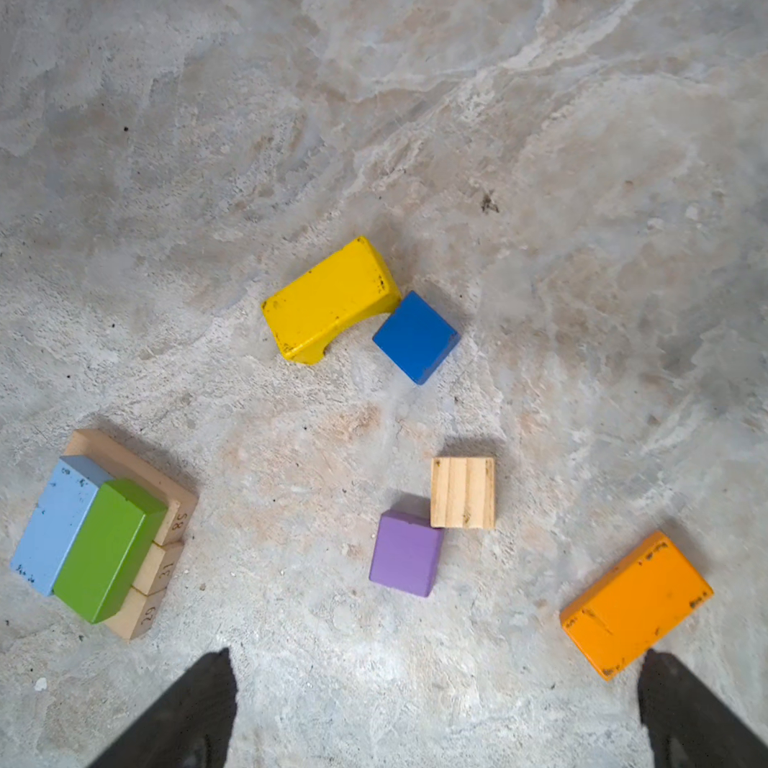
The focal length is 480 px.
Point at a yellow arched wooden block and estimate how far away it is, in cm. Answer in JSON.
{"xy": [327, 297], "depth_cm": 22.1}
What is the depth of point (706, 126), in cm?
21.9
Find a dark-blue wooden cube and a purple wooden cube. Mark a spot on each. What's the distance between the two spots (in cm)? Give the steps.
Dark-blue wooden cube: pixel (417, 337), depth ≈ 22.6 cm
Purple wooden cube: pixel (406, 553), depth ≈ 22.4 cm
Difference across the image ≈ 9.3 cm
Depth difference = 22.6 - 22.4 = 0.2 cm
Total distance = √(difference across the image² + depth difference²) = √(9.3² + 0.2²) = 9.3 cm
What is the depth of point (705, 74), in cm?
22.0
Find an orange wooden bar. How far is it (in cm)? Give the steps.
Position in the image: (636, 603)
Edge pixels: (580, 650), (687, 560)
Span in the image = √((687 - 580)² + (650 - 560)²) = 140 px
Physical span ≈ 5.8 cm
Depth = focal length × physical span / span in the image = 480 × 5.8 / 140 = 19.9 cm
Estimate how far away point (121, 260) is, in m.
0.276
